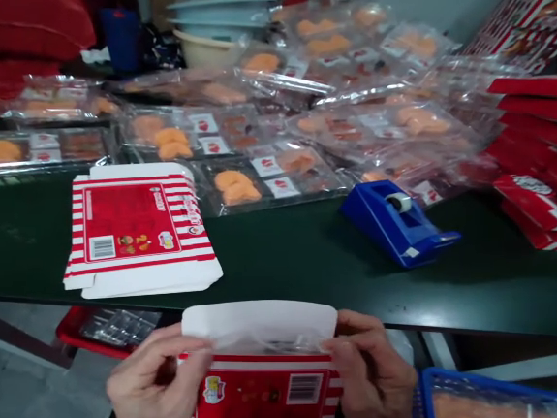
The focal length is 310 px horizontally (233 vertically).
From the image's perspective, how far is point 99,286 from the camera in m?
0.279

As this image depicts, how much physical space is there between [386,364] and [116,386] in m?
0.187

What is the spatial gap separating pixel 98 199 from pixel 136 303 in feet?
0.620

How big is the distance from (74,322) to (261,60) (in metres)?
0.950

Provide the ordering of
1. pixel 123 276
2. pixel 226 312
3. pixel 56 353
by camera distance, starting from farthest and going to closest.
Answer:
pixel 56 353 > pixel 123 276 > pixel 226 312

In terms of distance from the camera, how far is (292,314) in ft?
0.788

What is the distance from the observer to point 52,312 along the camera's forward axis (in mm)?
917

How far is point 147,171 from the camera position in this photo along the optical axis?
0.453 meters

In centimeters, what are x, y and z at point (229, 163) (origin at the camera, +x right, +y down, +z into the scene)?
(-7.8, -9.1, 50.0)

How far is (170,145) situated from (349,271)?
1.265ft

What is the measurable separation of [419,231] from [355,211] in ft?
0.307

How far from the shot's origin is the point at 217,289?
36.5 cm

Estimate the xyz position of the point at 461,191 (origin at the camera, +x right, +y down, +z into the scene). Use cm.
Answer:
(29.6, -3.2, 56.3)

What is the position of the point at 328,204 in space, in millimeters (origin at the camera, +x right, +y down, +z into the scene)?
(75, -7, 494)

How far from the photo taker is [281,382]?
0.693 ft

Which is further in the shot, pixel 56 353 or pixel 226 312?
pixel 56 353

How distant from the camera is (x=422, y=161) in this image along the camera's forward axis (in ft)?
1.742

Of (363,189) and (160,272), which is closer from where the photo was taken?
(160,272)

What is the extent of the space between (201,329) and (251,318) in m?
0.042

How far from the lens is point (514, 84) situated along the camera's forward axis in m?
0.525

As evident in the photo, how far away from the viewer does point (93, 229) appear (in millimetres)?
339

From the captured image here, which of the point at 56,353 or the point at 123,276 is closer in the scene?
the point at 123,276

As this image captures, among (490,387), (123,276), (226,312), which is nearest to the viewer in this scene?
(226,312)
